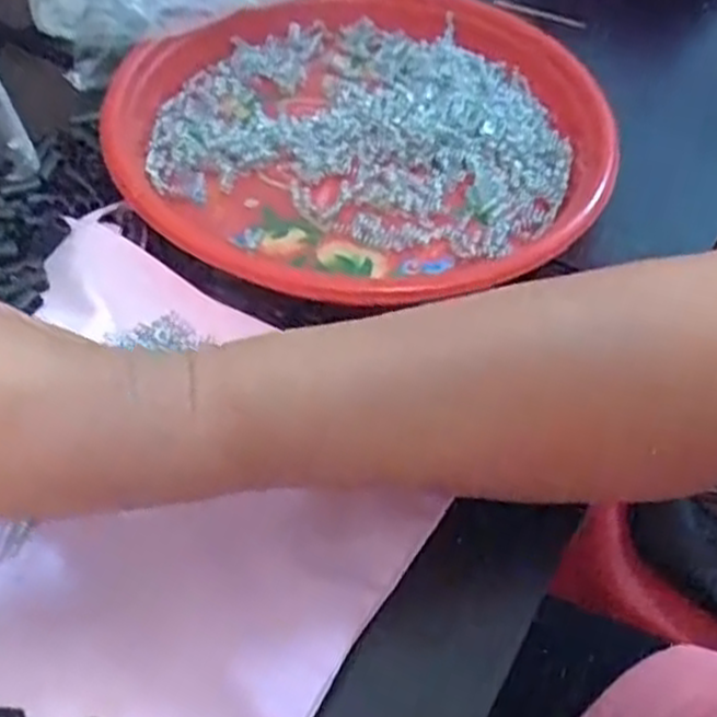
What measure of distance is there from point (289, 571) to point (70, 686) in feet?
0.27

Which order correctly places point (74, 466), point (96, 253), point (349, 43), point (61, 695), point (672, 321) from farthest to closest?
1. point (349, 43)
2. point (96, 253)
3. point (672, 321)
4. point (61, 695)
5. point (74, 466)

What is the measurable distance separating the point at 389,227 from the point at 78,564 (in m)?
0.20

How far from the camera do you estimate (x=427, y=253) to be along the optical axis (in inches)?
15.71

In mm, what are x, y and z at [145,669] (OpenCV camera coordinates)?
(-70, 102, 283)

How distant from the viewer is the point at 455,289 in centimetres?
35.8

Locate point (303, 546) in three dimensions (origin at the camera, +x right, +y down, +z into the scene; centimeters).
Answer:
(-1.8, 6.3, 29.2)

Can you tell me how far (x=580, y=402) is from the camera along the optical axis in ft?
1.03

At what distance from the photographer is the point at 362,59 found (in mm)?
499

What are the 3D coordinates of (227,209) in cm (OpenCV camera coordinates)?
(-6.1, -6.9, 41.2)

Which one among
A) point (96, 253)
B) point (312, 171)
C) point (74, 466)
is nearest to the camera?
point (74, 466)

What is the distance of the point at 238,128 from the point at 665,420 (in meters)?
0.25

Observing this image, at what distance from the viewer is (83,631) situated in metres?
0.29

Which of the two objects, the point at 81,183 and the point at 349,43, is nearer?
the point at 81,183

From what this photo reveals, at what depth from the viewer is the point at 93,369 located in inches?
9.24

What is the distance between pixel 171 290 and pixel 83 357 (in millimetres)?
145

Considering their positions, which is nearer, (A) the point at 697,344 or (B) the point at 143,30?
(A) the point at 697,344

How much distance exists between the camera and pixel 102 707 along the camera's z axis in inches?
10.96

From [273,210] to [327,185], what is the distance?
3.0cm

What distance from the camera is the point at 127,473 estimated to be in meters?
0.24

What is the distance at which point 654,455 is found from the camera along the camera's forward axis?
31.3 centimetres

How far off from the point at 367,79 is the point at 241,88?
69 mm

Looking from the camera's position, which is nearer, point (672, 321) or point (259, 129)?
point (672, 321)
